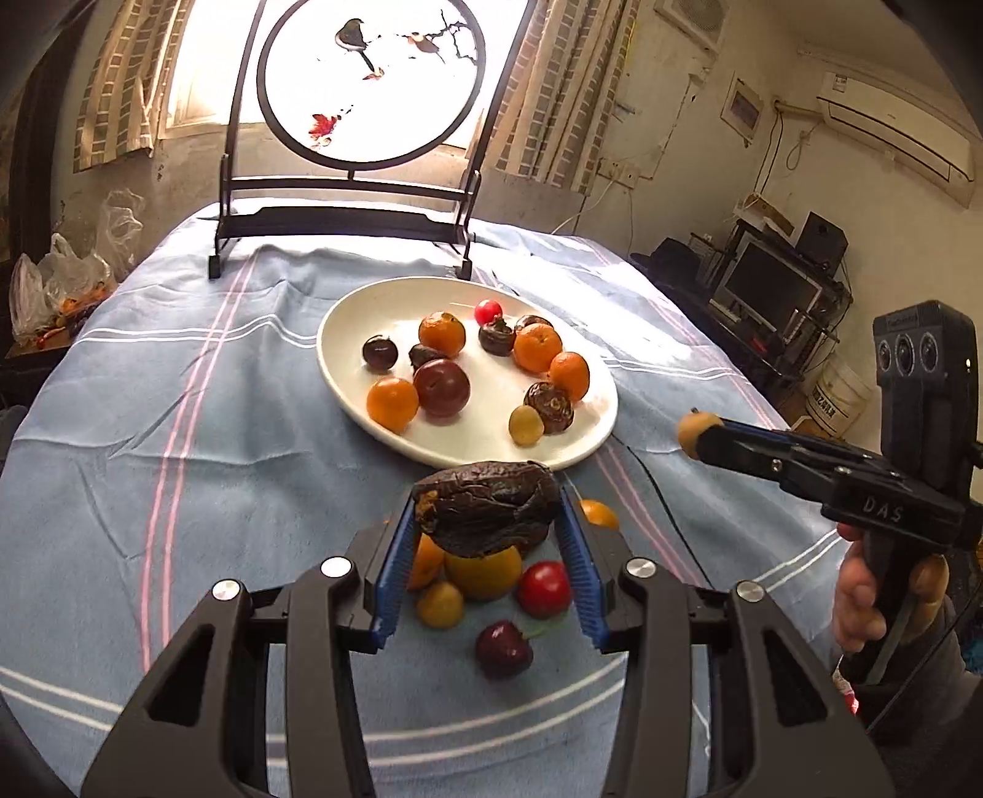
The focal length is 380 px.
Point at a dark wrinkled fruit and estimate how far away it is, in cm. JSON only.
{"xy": [489, 510], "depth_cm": 10.0}
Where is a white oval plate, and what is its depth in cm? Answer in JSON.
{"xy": [369, 307], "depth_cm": 33.6}
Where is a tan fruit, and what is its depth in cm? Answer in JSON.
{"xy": [698, 430], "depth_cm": 15.5}
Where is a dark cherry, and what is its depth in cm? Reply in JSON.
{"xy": [504, 649], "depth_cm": 15.0}
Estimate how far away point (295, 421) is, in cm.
22.6
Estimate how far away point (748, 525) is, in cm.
28.1
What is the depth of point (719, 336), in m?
1.05
